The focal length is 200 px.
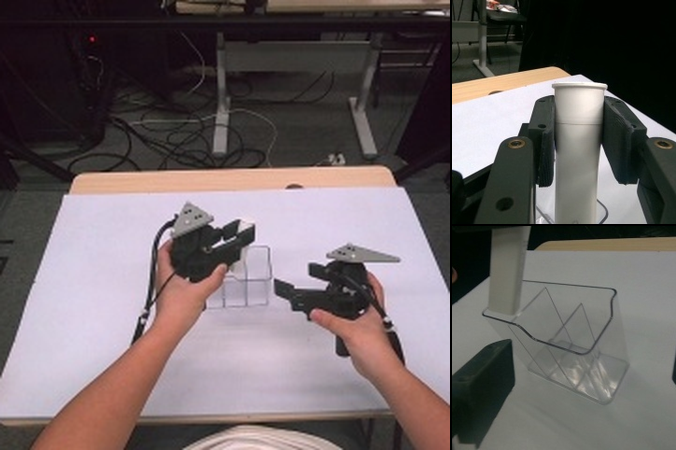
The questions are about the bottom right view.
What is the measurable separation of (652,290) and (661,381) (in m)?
0.155

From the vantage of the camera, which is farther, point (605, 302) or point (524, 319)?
point (524, 319)

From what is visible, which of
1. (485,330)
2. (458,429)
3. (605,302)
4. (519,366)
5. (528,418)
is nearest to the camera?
(458,429)

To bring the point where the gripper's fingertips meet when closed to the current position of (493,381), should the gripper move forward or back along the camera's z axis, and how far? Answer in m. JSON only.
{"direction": "back", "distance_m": 0.036}

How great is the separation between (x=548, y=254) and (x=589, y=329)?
376 millimetres

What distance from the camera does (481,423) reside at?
69 mm

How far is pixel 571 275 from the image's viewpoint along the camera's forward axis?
16.30 inches

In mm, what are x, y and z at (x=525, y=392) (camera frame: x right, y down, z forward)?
(-47, 67, 251)

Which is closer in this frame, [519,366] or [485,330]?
[519,366]

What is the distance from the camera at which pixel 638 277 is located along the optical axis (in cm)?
33.1

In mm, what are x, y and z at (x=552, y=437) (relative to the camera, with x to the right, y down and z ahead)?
(-11, 99, 202)

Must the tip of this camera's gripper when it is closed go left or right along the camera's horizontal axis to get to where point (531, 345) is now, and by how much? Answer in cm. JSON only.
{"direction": "left", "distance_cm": 4.4}

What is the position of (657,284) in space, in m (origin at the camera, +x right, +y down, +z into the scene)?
(0.144, -0.082, 0.302)

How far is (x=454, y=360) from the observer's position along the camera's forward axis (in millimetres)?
349

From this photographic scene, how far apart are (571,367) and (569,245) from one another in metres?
0.507

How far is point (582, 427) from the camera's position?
0.650ft

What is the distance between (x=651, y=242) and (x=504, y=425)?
456 mm

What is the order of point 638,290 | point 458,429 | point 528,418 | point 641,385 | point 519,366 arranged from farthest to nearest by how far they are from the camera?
point 638,290
point 519,366
point 528,418
point 641,385
point 458,429

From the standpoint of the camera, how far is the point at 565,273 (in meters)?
0.431

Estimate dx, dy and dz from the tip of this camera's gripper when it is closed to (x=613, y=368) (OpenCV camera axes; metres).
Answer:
(0.036, 0.024, 0.091)

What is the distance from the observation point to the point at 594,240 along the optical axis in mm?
552

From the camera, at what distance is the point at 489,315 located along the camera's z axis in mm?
213

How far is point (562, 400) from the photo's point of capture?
0.225 m

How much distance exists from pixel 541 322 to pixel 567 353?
8.8 centimetres

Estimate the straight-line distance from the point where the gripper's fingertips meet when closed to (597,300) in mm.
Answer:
83

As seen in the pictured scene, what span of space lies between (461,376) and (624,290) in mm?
301

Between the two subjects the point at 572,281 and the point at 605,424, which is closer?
the point at 605,424
